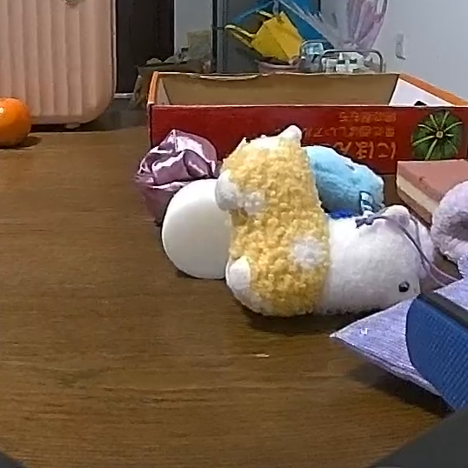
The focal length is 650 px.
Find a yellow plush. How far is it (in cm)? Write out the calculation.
Position in the image: (279, 249)
Opposite edges: (264, 137), (285, 315)
Apparent size = sqrt((285 - 264)**2 + (315 - 137)**2) = 179 px
Real size ~ 10.0 cm
Depth = focal length * real size / apparent size = 650 * 10.0 / 179 = 36.3 cm
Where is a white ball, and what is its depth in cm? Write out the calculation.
Position in the image: (197, 230)
Opposite edges: (196, 180), (196, 277)
Apparent size = 277 - 180 = 97 px
Real size ~ 6.2 cm
Depth = focal length * real size / apparent size = 650 * 6.2 / 97 = 41.5 cm
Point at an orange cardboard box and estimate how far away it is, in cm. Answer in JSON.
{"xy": [380, 119], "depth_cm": 61.4}
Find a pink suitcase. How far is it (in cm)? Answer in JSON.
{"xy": [3, 13], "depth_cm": 76.2}
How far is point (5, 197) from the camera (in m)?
0.56
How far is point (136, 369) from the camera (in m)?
0.31
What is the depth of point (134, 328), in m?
0.35
